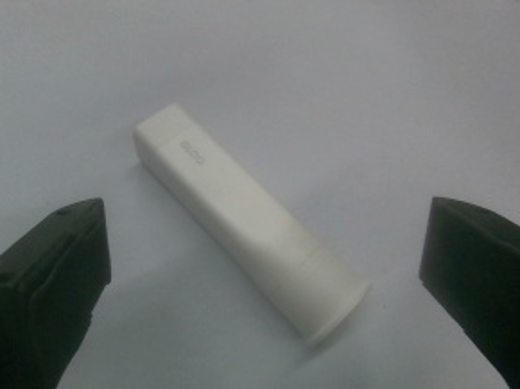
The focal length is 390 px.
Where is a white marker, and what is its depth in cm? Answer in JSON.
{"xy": [311, 285], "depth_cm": 11.3}
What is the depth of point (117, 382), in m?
0.116
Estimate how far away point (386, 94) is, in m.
0.177
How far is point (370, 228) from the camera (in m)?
0.147
